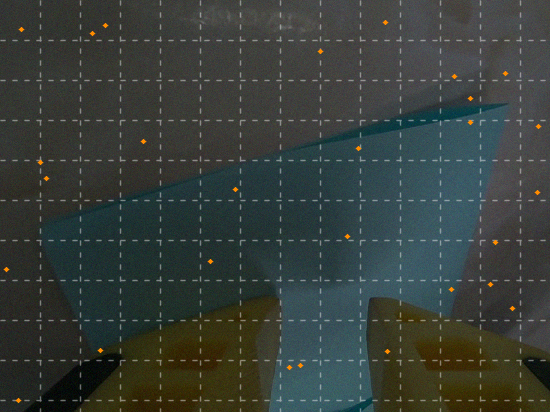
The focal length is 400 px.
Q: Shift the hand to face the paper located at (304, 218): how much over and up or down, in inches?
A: Shift 0 in left and 1 in up.
